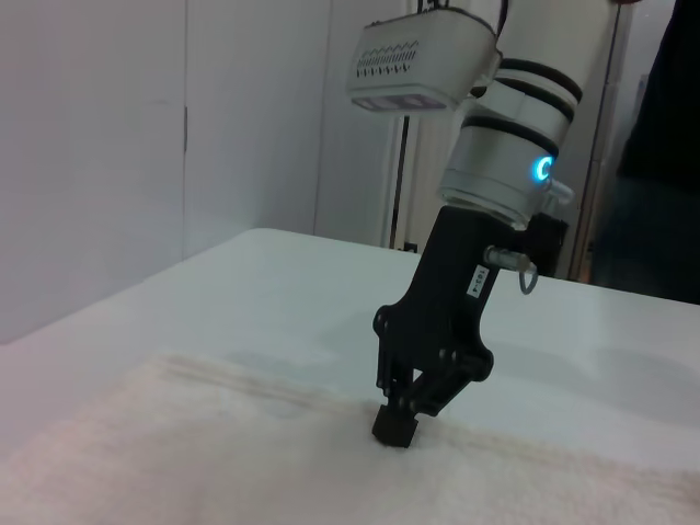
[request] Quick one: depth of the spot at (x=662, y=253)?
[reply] ~1120 mm
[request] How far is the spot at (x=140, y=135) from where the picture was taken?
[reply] ~596 mm
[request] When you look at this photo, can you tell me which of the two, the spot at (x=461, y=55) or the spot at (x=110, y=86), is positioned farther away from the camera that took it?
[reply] The spot at (x=110, y=86)
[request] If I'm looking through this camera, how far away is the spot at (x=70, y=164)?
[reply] ~520 mm
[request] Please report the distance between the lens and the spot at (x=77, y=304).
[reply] ~559 mm
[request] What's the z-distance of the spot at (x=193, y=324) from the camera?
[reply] ~561 mm
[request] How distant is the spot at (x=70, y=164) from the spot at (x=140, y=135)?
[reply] ~90 mm
